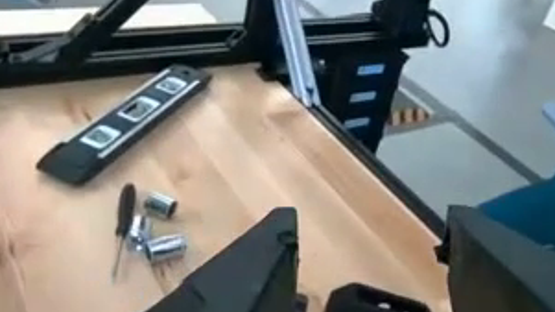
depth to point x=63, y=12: 0.733 m.
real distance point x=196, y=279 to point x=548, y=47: 3.528 m.
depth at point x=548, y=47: 3.196 m.
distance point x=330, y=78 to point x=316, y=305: 0.423 m.
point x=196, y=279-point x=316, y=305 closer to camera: Point x=196, y=279.
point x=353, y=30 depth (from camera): 0.807 m.
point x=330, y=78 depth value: 0.792 m.
